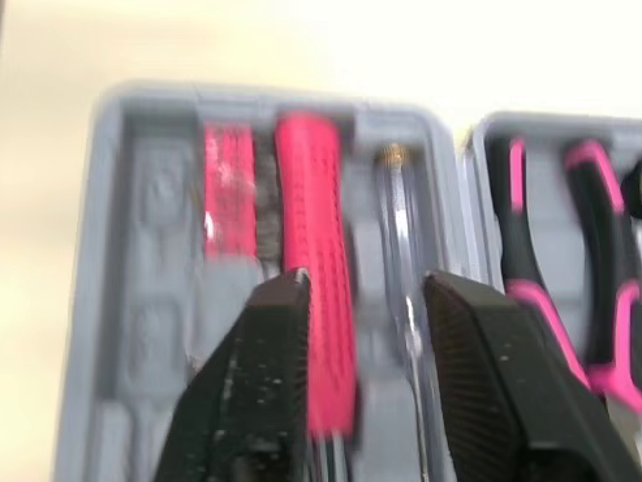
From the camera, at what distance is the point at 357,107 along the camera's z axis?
0.602 feet

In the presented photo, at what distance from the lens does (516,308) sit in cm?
7.3

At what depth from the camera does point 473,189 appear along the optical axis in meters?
0.18

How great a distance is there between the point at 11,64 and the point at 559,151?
0.21m

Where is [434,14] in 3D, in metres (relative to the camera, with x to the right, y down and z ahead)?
(0.049, -0.098, 0.222)

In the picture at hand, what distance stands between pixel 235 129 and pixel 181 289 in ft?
0.19

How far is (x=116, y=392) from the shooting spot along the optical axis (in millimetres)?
152

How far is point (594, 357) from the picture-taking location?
0.574 feet

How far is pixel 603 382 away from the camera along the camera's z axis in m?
0.17

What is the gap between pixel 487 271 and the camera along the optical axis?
173mm

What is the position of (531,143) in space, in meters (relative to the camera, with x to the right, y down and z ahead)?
(0.082, -0.038, 0.198)

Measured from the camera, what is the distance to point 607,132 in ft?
0.66

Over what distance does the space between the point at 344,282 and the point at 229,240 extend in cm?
3.9

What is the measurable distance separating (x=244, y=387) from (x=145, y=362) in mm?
107

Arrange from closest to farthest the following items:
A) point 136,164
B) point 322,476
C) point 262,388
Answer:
1. point 262,388
2. point 322,476
3. point 136,164

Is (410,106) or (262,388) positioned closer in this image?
(262,388)

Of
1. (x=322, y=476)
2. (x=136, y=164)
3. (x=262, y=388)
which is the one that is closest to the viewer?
(x=262, y=388)

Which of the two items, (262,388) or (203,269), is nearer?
(262,388)

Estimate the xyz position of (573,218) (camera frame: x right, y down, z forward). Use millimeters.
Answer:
(97, -9, 193)

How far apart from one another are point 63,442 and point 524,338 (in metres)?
0.13

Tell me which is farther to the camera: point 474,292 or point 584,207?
point 584,207

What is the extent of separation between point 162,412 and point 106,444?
0.055ft

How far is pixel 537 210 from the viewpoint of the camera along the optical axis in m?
0.19
